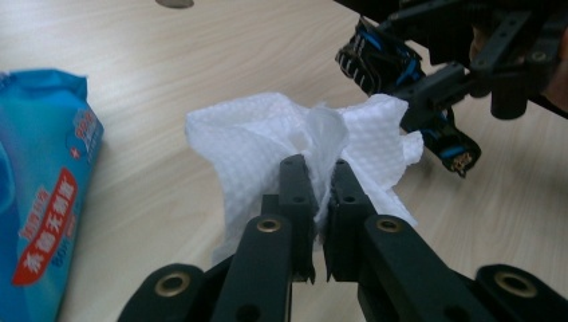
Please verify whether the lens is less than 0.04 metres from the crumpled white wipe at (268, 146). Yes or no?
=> No.
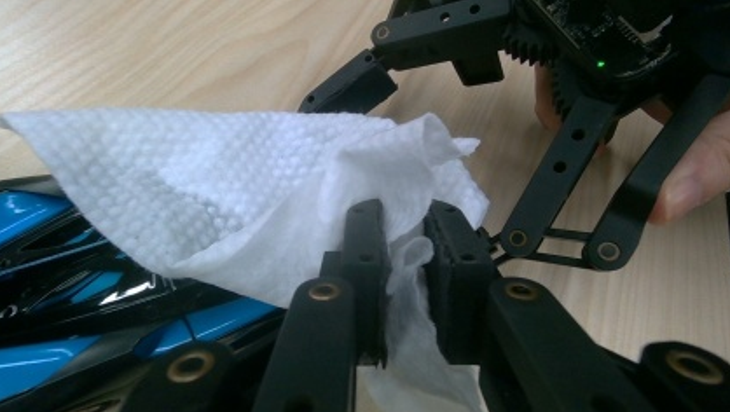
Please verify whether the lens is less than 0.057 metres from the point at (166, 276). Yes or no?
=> No.
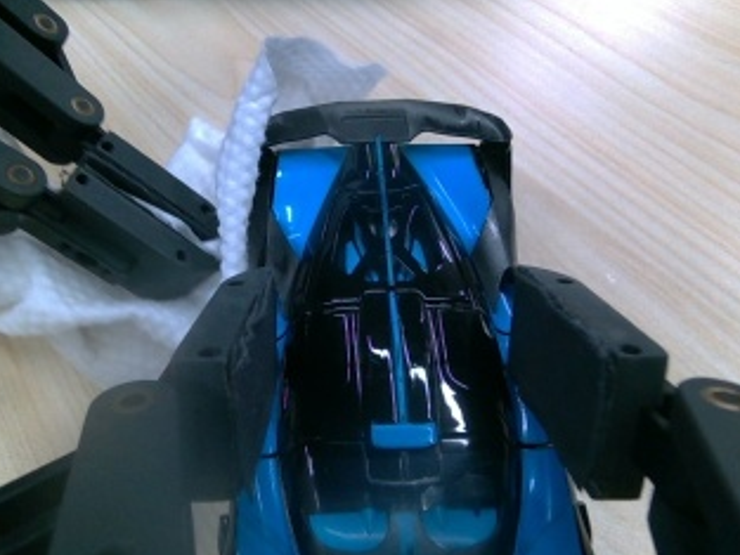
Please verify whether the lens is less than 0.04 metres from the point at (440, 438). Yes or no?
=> No.
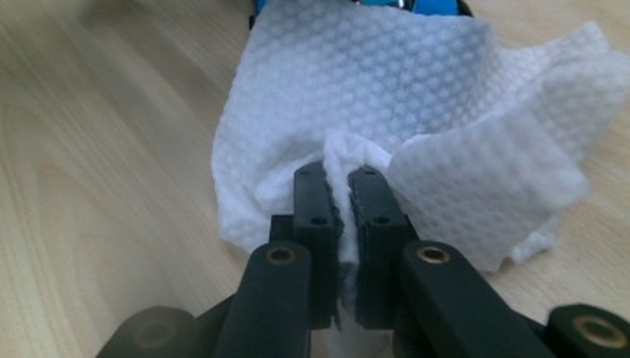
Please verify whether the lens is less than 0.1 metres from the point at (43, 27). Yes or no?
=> No.
